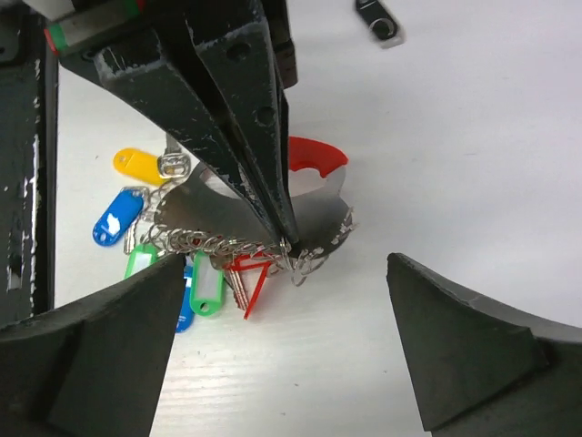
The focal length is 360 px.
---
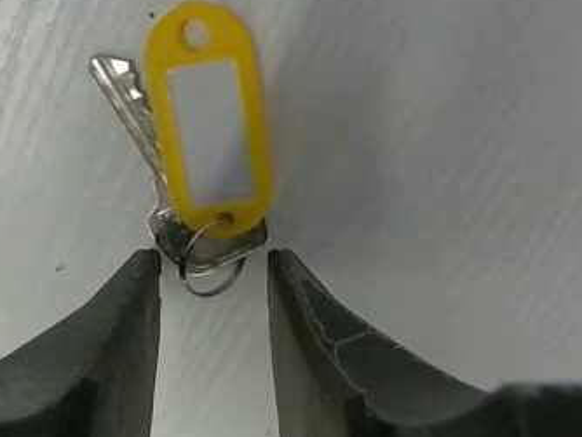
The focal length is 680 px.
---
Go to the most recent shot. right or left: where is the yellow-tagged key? left
